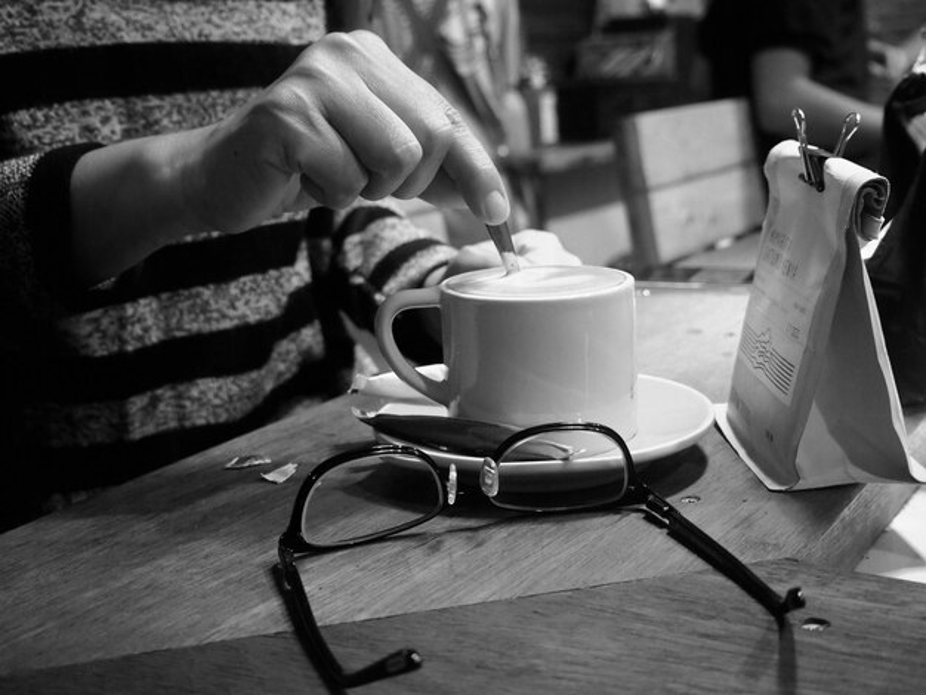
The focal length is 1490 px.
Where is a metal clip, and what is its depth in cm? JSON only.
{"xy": [803, 147], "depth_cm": 59.6}
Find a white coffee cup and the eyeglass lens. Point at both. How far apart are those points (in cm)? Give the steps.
White coffee cup: pixel (527, 346), depth ≈ 57.2 cm
Eyeglass lens: pixel (370, 499), depth ≈ 58.6 cm
Difference across the image ≈ 8.5 cm
Depth difference = 58.6 - 57.2 = 1.4 cm
Distance = √(difference across the image² + depth difference²) = √(8.5² + 1.4²) = 8.6 cm
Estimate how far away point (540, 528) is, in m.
0.548
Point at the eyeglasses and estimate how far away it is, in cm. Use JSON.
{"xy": [509, 481], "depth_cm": 56.6}
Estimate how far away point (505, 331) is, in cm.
57.3
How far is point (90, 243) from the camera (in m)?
0.674
